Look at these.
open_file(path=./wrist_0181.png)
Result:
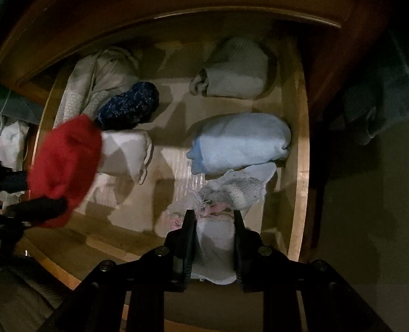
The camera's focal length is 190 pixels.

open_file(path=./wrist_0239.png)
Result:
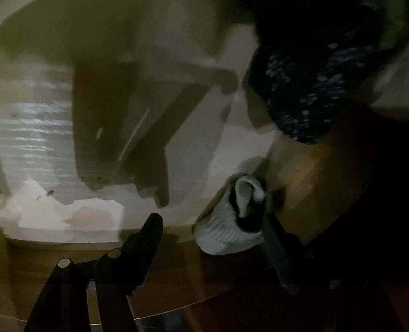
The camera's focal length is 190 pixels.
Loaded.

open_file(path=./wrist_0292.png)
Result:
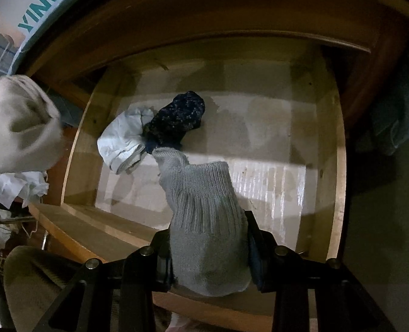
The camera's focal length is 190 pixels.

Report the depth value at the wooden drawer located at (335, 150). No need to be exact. The wooden drawer located at (335, 150) sits about 6 inches away.
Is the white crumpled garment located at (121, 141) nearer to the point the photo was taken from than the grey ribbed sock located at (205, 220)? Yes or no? No
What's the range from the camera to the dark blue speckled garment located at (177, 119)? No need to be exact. Somewhere near 9 inches.
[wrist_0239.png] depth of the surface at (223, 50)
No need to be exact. Maybe 3 inches.
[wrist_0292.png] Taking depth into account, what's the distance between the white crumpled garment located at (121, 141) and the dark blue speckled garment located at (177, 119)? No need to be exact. Somewhere around 4 inches.
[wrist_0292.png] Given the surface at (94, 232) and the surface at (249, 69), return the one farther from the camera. It would be the surface at (249, 69).
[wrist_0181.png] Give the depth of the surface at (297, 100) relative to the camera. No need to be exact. It's roughly 6 inches from the lens.
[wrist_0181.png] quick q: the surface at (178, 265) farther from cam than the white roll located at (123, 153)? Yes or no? No
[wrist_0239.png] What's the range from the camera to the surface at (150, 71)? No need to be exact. Roughly 3 inches.
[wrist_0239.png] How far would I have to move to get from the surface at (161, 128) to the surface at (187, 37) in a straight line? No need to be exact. My estimate is 2 inches.
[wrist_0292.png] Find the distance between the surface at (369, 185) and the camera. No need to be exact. Looks like 9 inches.
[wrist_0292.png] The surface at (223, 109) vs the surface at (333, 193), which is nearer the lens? The nearer one is the surface at (333, 193).
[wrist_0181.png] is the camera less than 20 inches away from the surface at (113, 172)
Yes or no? Yes
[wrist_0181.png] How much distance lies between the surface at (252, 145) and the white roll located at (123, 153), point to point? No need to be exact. Estimated: 5 inches.
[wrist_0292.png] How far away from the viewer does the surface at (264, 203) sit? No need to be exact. The camera is 9 inches from the surface at (264, 203).
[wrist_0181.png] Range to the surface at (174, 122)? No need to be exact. About 9 inches from the camera.
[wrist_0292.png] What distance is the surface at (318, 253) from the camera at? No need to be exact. Its depth is about 6 inches.
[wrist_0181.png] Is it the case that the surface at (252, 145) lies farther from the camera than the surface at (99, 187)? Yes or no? No
